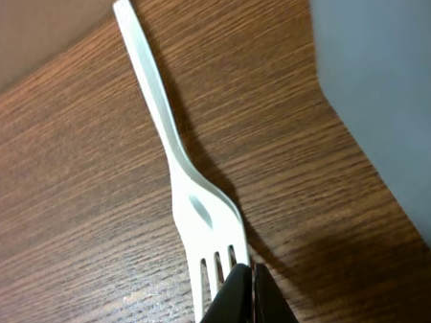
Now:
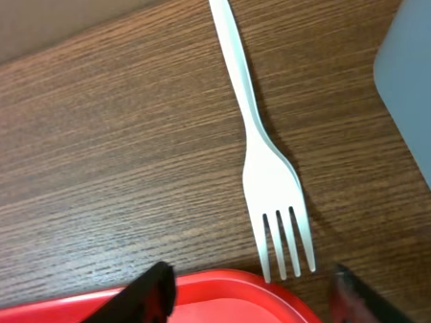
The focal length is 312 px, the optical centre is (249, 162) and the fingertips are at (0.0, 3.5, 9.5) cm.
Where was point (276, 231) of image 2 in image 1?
[214, 276]
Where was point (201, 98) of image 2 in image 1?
[131, 136]
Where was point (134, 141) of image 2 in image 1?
[68, 197]
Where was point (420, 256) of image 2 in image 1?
[404, 305]
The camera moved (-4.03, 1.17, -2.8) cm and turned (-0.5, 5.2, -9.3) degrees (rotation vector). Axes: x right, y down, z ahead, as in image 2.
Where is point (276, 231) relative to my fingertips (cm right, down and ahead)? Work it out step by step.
Same point in image 1: (214, 276)
Lens distortion: small
Corrected for the turn = (214, 276) rotated by (0.5, -5.2, 9.3) degrees = (167, 265)
Disparity in x = 167 - 276 = -109 px
Pixels from centre = 167 - 249 = -82 px
Depth = (focal length * move right - pixels from centre * move ahead) / disparity = (312 * (-4.03) - (-82) * (-2.8)) / (-109) = (-1257.36 - 229.6) / (-109) = -1486.96 / (-109) = 13.6 cm
Right of the camera = (x - centre x) * depth / focal length = (276 - 249) * 13.6 / 312 = 1.2 cm
Down from the camera = (y - centre y) * depth / focal length = (231 - 162) * 13.6 / 312 = 3.0 cm
From the fingertips = (right, down, depth) - fingertips = (1.2, 3.0, 13.6) - (0.0, 3.5, 9.5) = (1.2, -0.5, 4.1) cm
Between the fingers? no
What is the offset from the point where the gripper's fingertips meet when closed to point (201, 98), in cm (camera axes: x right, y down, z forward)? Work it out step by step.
Same point in image 1: (131, 136)
Lens distortion: small
Corrected for the turn = (131, 136) rotated by (0.5, -5.2, 9.3) degrees = (104, 110)
Disparity in x = 104 - 201 = -97 px
Pixels from centre = 104 - 249 = -145 px
Depth = (focal length * move right - pixels from centre * move ahead) / disparity = (312 * (-4.03) - (-145) * (-2.8)) / (-97) = (-1257.36 - 406) / (-97) = -1663.36 / (-97) = 17.1 cm
Right of the camera = (x - centre x) * depth / focal length = (201 - 249) * 17.1 / 312 = -2.6 cm
Down from the camera = (y - centre y) * depth / focal length = (98 - 162) * 17.1 / 312 = -3.5 cm
From the fingertips = (right, down, depth) - fingertips = (-2.6, -3.5, 17.1) - (0.0, 3.5, 9.5) = (-2.6, -7.0, 7.6) cm
Between the fingers? no
